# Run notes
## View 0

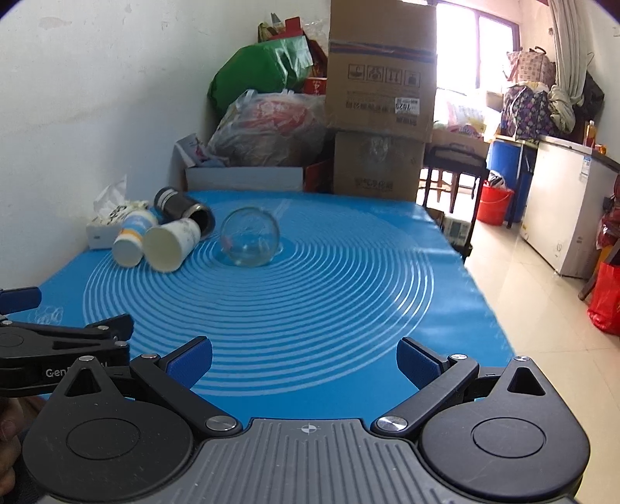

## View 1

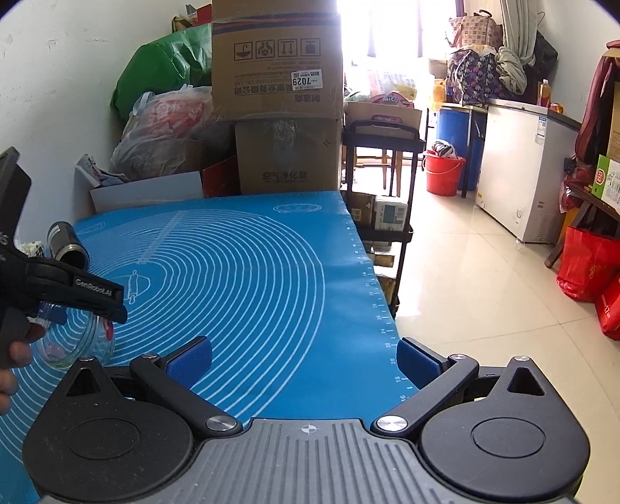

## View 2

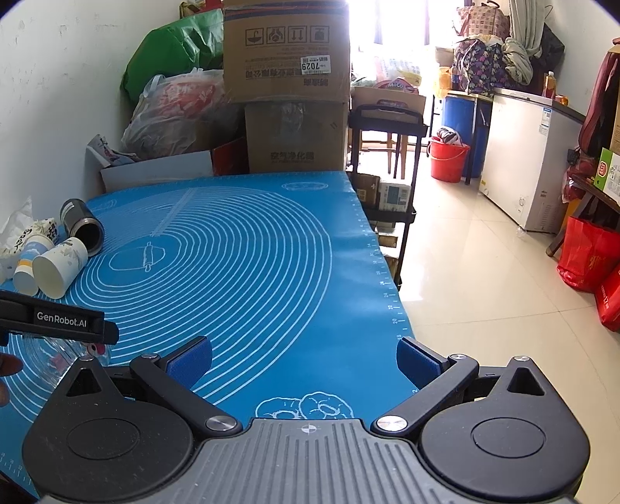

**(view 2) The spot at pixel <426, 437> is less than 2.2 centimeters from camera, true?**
no

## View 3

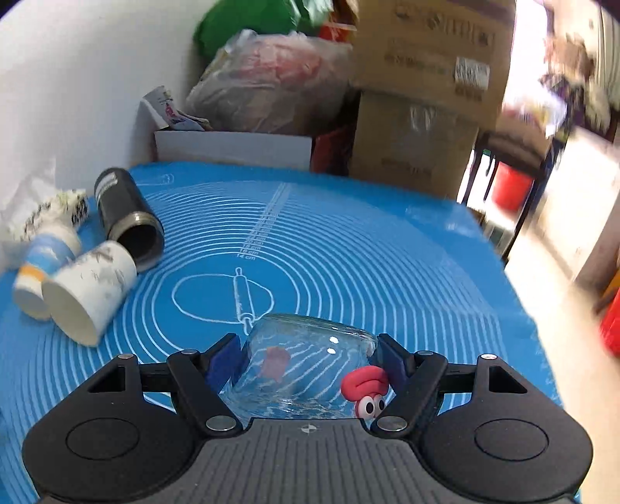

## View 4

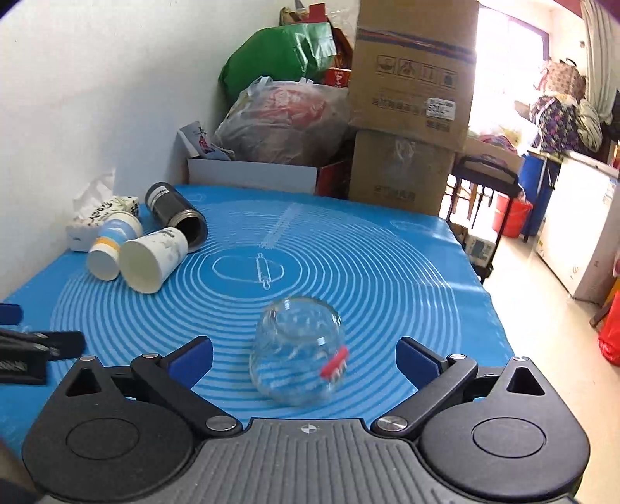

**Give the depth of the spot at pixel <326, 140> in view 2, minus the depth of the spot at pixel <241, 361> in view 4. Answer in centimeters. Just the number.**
39.2

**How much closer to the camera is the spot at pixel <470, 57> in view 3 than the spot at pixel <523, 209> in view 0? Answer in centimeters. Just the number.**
166.7

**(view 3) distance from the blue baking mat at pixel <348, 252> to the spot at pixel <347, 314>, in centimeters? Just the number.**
9.6

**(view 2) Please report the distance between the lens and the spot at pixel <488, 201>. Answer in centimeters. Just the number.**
175.2

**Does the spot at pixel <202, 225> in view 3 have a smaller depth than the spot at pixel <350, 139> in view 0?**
yes

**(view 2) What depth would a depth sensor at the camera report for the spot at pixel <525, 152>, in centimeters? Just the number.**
128.1

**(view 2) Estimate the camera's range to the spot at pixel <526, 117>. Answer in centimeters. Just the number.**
118.9

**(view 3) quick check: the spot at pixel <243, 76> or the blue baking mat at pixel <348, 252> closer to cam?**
blue baking mat at pixel <348, 252>

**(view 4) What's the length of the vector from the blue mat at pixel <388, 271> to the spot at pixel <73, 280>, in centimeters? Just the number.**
45.4

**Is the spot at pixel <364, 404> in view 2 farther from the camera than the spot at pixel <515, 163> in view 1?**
no

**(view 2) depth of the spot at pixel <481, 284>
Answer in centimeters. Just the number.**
103.5

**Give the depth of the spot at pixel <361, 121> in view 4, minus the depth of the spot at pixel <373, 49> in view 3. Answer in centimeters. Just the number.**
18.9

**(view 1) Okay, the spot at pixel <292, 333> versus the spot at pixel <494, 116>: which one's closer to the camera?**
spot at pixel <292, 333>

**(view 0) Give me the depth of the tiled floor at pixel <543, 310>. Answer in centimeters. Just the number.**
105.0

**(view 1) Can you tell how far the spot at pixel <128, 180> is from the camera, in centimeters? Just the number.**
59.9

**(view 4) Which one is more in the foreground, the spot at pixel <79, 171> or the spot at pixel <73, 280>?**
spot at pixel <73, 280>

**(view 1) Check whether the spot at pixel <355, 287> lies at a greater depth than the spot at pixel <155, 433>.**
yes

